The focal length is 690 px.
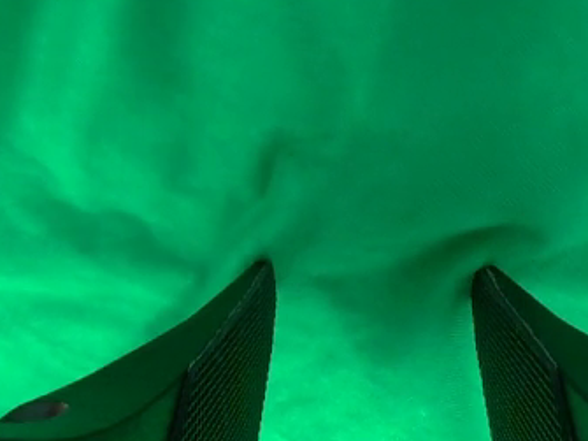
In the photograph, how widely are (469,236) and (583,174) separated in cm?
2.6

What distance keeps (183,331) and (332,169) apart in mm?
47

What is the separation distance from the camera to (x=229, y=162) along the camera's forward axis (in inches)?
5.68

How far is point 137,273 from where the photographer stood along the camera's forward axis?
0.163 metres

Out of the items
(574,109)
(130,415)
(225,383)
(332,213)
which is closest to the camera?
(130,415)

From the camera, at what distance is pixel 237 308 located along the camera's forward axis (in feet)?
0.397

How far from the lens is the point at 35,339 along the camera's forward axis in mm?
179

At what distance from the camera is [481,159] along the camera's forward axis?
133 millimetres

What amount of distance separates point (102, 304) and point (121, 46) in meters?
0.064

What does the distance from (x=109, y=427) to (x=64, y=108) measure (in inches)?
3.55

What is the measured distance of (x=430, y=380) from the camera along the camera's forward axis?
16.1 centimetres

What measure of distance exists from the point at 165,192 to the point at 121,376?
0.063 m

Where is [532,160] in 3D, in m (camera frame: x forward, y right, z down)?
(0.131, 0.047, -0.012)

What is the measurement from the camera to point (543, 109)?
0.412 feet

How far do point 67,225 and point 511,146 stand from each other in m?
0.098

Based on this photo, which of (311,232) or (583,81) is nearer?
(583,81)

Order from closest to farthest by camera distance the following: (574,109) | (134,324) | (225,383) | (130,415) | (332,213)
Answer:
1. (130,415)
2. (225,383)
3. (574,109)
4. (332,213)
5. (134,324)

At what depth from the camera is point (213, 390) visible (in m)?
0.097

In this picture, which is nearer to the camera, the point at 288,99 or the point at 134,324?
the point at 288,99

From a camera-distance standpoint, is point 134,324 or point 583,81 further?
point 134,324

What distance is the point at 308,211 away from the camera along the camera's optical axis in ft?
0.479

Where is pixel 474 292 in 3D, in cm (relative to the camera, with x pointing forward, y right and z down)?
(14.5, 3.9, 1.5)

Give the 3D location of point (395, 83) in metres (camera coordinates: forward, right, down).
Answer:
(0.129, 0.019, -0.026)
